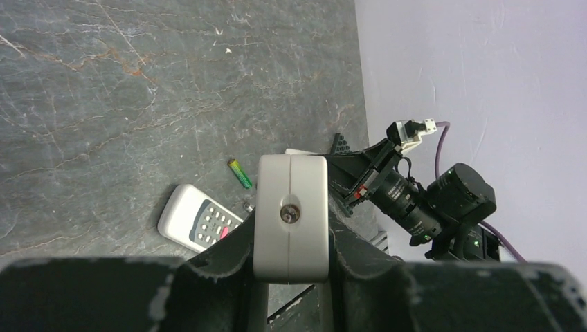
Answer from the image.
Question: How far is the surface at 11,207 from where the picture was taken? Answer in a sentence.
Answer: The estimated depth of the surface at 11,207 from the camera is 8 inches.

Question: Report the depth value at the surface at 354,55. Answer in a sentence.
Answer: By my estimate, the surface at 354,55 is 30 inches from the camera.

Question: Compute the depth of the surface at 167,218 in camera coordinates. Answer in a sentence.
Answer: The camera is separated from the surface at 167,218 by 11 inches.

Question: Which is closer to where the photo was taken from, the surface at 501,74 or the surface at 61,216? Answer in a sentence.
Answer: Of the surface at 501,74 and the surface at 61,216, the camera is closer to the surface at 61,216.

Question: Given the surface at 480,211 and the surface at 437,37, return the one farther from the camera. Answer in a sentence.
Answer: Of the pair the surface at 480,211 and the surface at 437,37, the one farther out is the surface at 437,37.

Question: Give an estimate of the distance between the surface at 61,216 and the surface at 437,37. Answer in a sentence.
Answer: A straight line from the surface at 61,216 to the surface at 437,37 would be 33 inches long.

